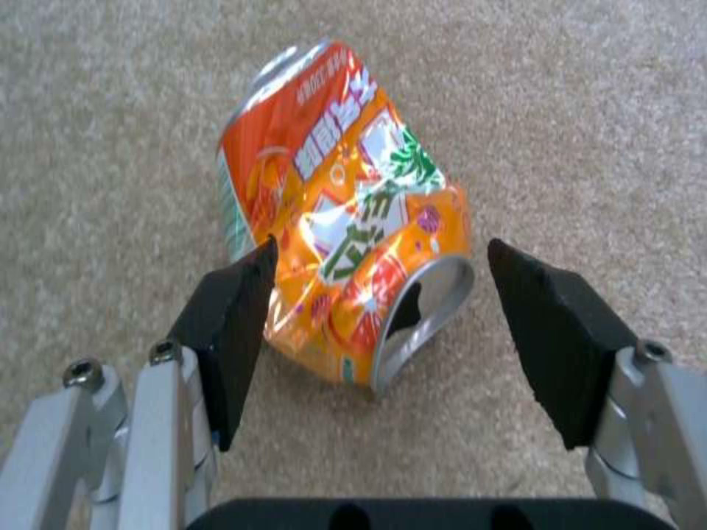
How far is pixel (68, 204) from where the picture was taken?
Approximately 0.169 m.
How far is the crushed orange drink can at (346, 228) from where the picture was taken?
Approximately 0.136 m.
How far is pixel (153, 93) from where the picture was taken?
Approximately 0.189 m.
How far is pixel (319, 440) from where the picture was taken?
Approximately 0.147 m.
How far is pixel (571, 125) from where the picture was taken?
Approximately 0.200 m.
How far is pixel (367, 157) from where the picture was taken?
Approximately 0.144 m.
